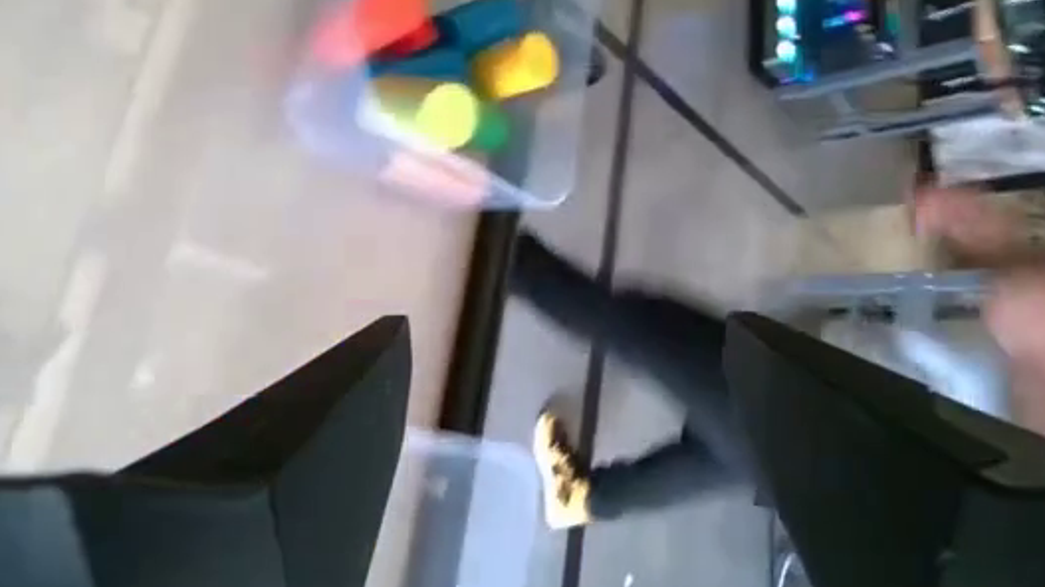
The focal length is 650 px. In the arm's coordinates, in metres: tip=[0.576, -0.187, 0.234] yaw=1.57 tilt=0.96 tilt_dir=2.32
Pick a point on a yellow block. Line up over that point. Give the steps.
Yellow block: at (518, 64)
Going straight down, the gripper lands at: (122, 376)
Gap right in the image ≈ 0.152 m
Gap up in the image ≈ 0.171 m
Image right, in the arm's axes = (cos(yaw), sin(yaw)) = (cos(1.57), sin(1.57)) = (0.001, 1.000)
Image up, in the arm's axes = (-sin(yaw), cos(yaw)) = (-1.000, 0.001)
Move = gap right × image right + gap up × image up = 0.152 × (0.001, 1.000) + 0.171 × (-1.000, 0.001) = (-0.171, 0.152) m
Goal = tip + move = (0.576, -0.187) + (-0.171, 0.152) = (0.405, -0.035) m
Distance to move = √((-0.171)² + 0.152²) = 0.229 m
Already lined up (within 0.02 m)? 0.229 ≥ 0.02, so no
